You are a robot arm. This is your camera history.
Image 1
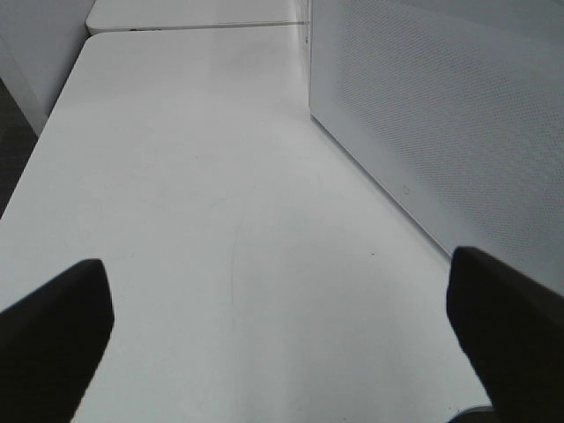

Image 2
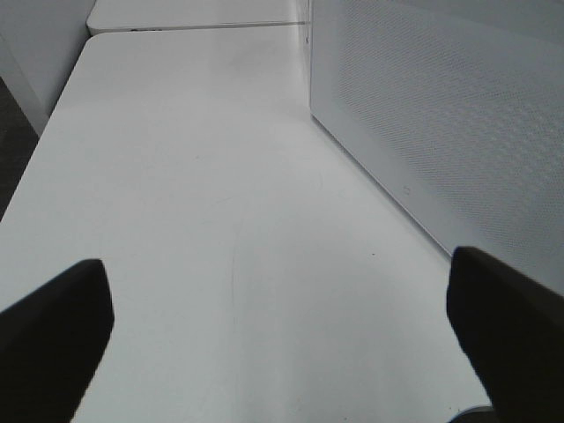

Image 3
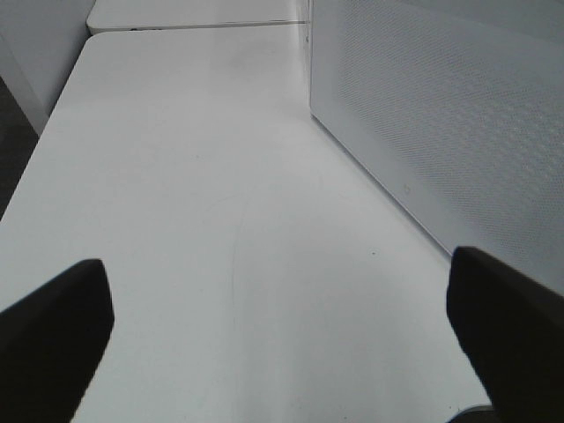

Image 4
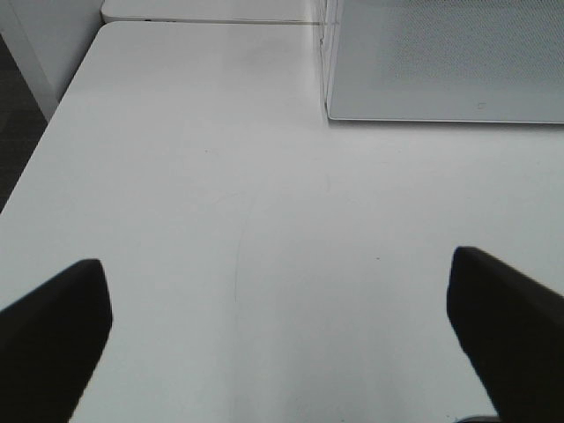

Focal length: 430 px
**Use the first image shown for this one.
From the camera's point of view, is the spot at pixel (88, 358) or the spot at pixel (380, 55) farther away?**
The spot at pixel (380, 55).

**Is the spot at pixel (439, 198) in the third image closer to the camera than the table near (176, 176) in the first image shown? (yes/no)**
Yes.

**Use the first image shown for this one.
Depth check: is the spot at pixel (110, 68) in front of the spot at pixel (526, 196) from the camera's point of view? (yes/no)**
No.

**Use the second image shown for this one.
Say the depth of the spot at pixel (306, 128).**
About 54.1 cm.

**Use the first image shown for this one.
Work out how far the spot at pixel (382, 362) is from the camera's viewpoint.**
About 35.6 cm.

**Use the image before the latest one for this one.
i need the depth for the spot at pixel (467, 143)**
About 33.0 cm.

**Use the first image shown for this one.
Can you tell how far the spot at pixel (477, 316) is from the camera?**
About 10.8 cm.

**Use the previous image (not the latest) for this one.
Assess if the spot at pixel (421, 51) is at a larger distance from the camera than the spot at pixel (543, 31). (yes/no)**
Yes.

